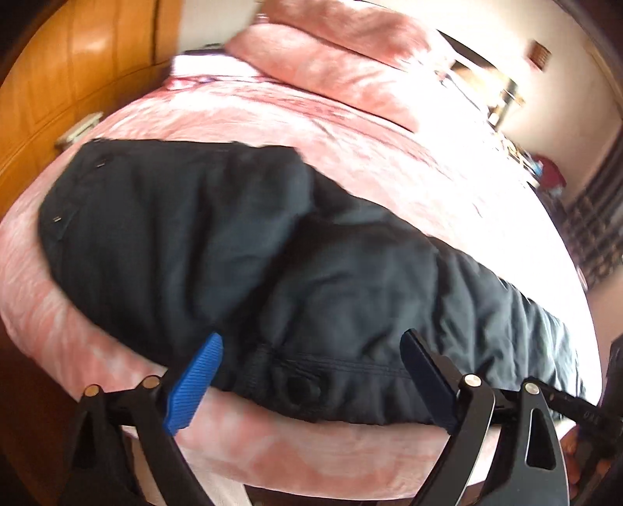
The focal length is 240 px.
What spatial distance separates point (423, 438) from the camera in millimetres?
148

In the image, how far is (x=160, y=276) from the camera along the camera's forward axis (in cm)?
14.7

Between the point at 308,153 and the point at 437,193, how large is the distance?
24.0 cm

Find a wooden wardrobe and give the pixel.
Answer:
[78, 62]

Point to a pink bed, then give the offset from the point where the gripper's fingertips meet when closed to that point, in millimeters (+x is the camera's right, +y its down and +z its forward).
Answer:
[343,156], offset (55, -212, 232)

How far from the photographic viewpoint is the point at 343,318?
167 mm

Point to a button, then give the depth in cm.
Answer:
[302,387], 13.7 cm

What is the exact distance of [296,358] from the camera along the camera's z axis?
0.474 feet

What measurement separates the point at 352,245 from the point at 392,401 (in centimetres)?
13.3

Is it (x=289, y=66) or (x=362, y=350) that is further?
(x=289, y=66)

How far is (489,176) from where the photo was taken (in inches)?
22.35

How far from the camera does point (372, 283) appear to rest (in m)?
0.190

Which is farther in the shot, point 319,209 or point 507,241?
point 507,241

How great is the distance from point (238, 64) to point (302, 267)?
0.693 meters

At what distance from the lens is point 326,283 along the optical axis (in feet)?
0.574

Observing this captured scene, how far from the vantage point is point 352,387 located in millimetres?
146

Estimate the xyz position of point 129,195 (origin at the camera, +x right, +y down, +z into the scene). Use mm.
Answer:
(-168, -63, 167)

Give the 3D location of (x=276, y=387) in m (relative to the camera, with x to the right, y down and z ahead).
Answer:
(-0.021, 0.078, 0.134)

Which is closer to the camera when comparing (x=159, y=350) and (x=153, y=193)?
(x=159, y=350)

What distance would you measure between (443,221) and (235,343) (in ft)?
1.116
